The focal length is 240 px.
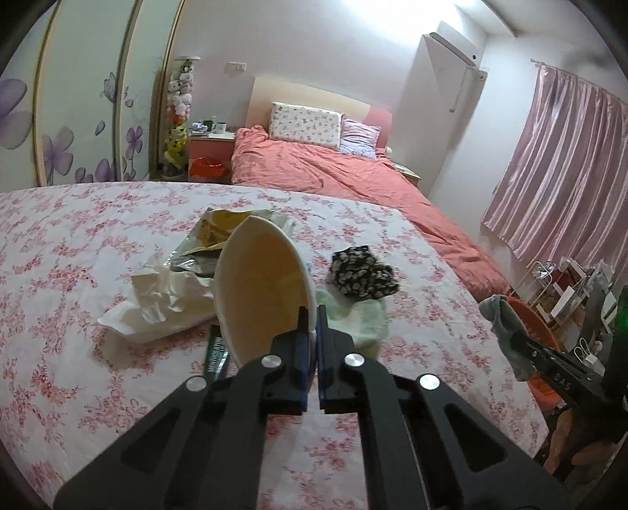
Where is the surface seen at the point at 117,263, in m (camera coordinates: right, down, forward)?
(-0.222, 0.008, 0.207)

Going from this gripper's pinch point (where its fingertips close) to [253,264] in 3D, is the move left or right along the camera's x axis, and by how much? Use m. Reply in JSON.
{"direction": "left", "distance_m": 0.033}

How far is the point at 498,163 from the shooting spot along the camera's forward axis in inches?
78.90

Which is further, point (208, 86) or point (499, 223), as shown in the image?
point (499, 223)

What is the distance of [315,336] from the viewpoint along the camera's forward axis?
0.092 meters

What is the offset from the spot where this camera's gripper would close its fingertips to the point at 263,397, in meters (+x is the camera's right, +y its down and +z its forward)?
(-0.014, 0.006, -0.070)

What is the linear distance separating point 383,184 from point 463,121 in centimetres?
208.3

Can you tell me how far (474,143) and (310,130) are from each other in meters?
2.103

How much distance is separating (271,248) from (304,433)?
0.451ft

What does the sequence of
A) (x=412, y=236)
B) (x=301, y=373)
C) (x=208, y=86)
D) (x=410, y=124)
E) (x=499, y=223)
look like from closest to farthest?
(x=301, y=373)
(x=412, y=236)
(x=208, y=86)
(x=499, y=223)
(x=410, y=124)

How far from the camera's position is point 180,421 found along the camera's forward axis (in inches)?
1.73

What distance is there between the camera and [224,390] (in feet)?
0.213

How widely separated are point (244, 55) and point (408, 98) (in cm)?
177.1

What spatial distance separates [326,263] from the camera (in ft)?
1.020

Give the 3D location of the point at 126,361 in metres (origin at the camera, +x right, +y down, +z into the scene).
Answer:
(-0.151, 0.086, 0.138)

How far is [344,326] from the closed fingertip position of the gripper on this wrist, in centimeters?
10.9

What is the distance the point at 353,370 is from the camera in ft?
0.227

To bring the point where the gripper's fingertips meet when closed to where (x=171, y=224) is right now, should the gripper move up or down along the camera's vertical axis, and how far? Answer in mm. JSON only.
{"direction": "up", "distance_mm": 77}

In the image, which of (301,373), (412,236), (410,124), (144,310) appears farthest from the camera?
(410,124)

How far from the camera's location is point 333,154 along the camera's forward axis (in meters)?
1.900

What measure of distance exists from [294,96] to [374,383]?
2322 mm

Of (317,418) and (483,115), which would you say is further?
(483,115)

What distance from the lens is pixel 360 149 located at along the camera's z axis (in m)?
2.106

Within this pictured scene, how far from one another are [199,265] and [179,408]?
176mm

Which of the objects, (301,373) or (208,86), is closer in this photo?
(301,373)

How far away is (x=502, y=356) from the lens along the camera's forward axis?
24.9cm

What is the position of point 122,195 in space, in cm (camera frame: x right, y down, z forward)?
(-32.6, -10.4, 30.6)
